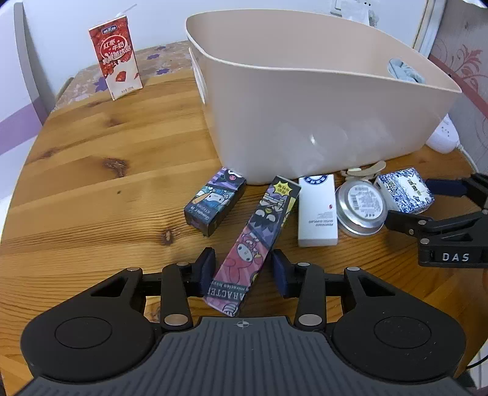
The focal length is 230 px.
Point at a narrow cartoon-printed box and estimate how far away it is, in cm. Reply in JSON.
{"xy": [232, 281], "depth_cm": 12.9}
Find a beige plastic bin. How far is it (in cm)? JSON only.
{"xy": [300, 94], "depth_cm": 11.2}
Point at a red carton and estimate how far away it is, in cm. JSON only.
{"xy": [110, 37], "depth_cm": 21.1}
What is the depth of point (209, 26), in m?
0.209
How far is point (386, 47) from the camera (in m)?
0.237
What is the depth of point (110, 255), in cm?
16.5
